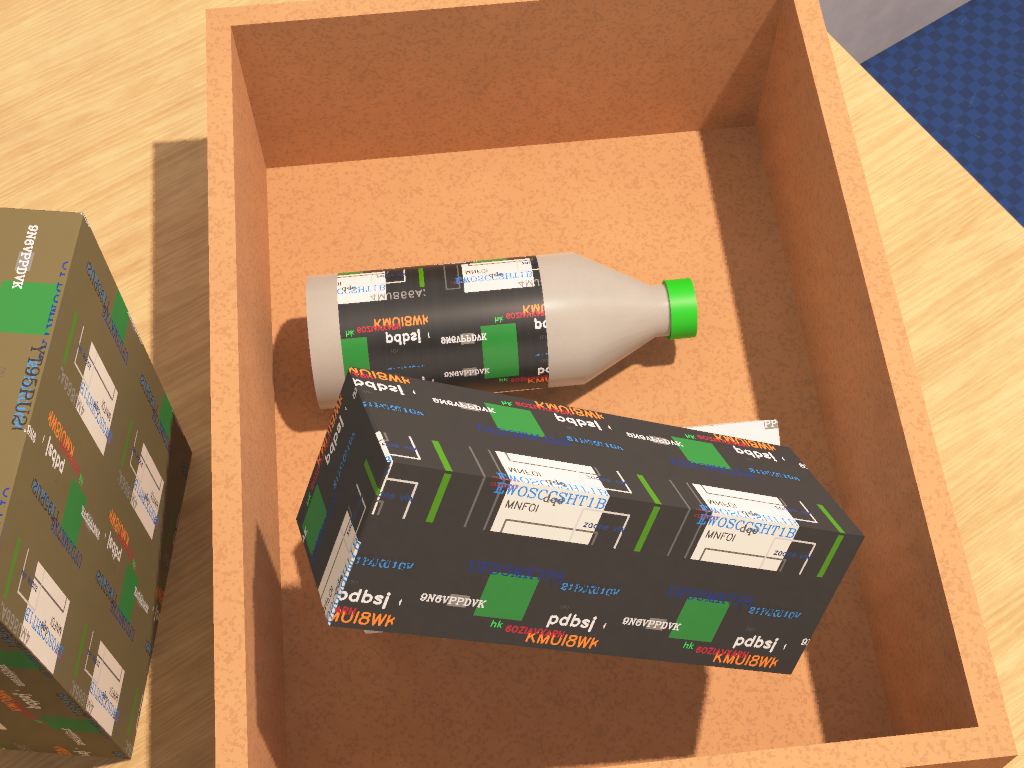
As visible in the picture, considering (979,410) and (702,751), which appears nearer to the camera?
(702,751)

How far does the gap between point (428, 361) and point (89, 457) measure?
0.18 meters

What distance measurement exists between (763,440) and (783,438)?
104mm

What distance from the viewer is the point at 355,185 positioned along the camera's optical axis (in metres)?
0.82

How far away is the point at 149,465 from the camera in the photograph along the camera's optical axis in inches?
26.57

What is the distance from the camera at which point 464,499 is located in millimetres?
503

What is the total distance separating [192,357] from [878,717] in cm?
38.6

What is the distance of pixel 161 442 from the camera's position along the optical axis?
692mm

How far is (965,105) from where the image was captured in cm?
198.9

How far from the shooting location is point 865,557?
0.70m

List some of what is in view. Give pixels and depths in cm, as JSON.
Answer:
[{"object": "box", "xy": [566, 529], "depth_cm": 52.3}]

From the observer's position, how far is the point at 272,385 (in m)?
0.76

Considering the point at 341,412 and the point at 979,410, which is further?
the point at 979,410

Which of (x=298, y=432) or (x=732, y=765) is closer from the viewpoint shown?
(x=732, y=765)

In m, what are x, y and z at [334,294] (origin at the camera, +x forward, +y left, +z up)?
(0.714, 0.085, 0.043)

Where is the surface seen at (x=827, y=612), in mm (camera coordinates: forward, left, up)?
(708, -150, -109)

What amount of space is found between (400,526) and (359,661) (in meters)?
0.22

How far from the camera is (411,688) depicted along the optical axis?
2.269ft
